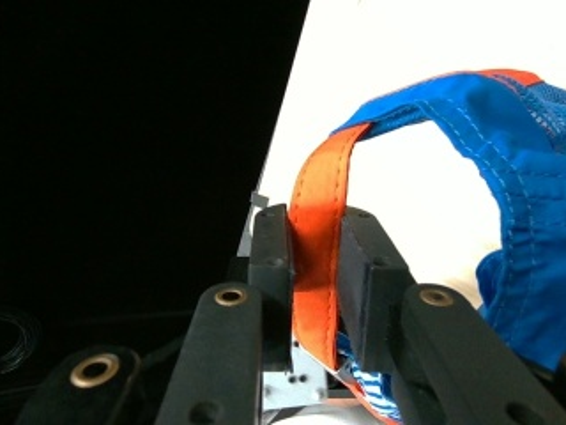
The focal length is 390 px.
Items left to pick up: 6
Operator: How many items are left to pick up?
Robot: 6 items
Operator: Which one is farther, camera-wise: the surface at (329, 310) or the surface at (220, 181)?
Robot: The surface at (220, 181)
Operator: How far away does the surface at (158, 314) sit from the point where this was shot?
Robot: About 1.50 metres
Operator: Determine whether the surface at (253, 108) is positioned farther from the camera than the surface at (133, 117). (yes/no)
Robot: Yes
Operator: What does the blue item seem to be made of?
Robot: It seems to be made of fabric, with some mesh.
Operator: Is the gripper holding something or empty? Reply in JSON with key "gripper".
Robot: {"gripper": "holding something"}
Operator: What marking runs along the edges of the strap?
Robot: Lines of stitching
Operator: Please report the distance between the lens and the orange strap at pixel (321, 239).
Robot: About 0.11 metres
